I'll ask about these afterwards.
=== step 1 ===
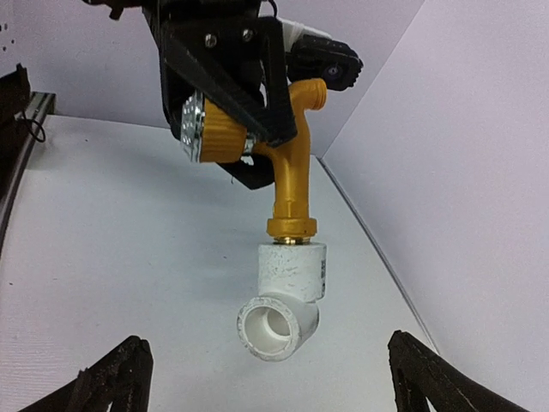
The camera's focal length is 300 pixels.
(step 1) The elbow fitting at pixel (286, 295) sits 13 cm from the camera.
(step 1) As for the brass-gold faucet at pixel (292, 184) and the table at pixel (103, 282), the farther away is the table.
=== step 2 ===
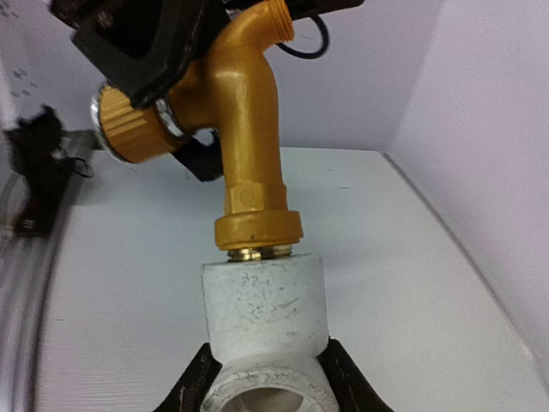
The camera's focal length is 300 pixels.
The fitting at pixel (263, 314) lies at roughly 7 cm from the camera.
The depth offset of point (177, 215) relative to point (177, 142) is 37 cm.
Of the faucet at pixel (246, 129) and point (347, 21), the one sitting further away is point (347, 21).
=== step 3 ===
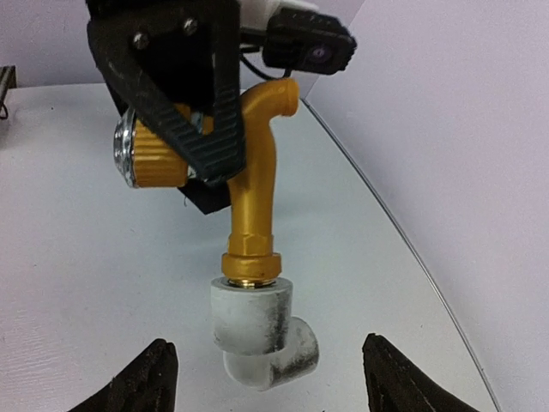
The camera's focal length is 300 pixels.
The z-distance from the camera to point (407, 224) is 62 cm.
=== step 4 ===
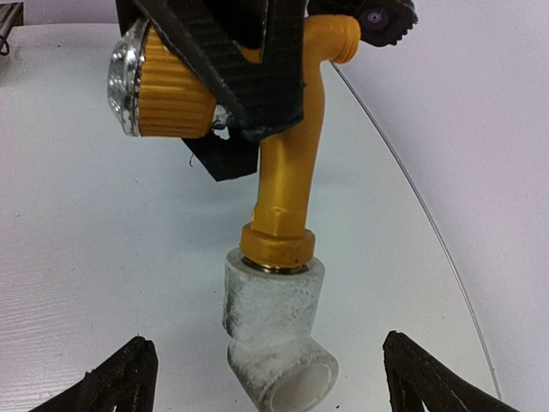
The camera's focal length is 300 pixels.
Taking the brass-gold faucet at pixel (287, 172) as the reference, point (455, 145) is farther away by 40 cm.
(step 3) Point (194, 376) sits 27 cm from the camera.
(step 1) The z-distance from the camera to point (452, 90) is 55 cm.
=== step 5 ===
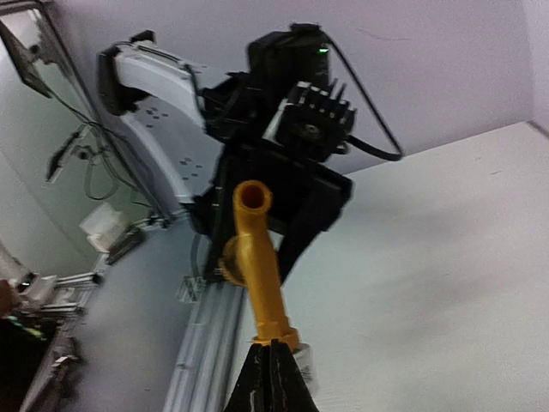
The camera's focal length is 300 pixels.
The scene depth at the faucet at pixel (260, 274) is 16 cm.
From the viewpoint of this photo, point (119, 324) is 57 cm away.
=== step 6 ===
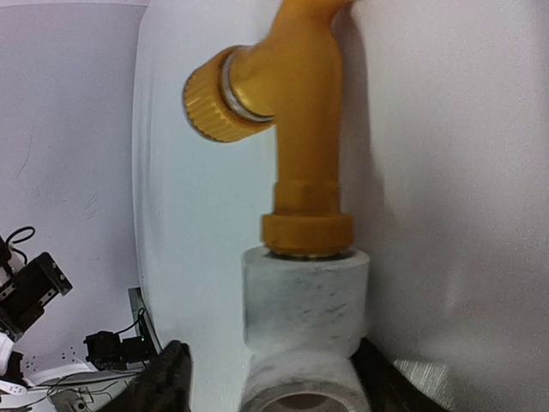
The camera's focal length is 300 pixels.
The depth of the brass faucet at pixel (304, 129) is 8 cm.
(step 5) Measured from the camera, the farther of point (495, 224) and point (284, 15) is point (284, 15).
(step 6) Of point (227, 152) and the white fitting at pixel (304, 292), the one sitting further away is point (227, 152).
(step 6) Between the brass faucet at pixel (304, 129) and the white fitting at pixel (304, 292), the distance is 4 cm.
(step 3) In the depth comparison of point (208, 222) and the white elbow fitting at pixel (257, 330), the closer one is the white elbow fitting at pixel (257, 330).
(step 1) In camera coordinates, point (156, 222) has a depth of 43 cm.
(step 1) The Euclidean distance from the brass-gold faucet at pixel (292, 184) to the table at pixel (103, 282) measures 30 cm.
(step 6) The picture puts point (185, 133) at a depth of 24 cm.
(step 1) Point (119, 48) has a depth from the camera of 48 cm.
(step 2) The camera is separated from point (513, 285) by 43 cm.
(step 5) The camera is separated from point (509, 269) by 31 cm.
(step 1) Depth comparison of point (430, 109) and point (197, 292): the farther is point (430, 109).
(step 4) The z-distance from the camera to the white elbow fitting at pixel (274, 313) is 10 cm.
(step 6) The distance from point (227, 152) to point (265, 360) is 13 cm.
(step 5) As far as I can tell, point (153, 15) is 52 cm from the camera.
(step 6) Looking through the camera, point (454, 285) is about 6 cm away.
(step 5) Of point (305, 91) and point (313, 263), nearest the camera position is point (305, 91).
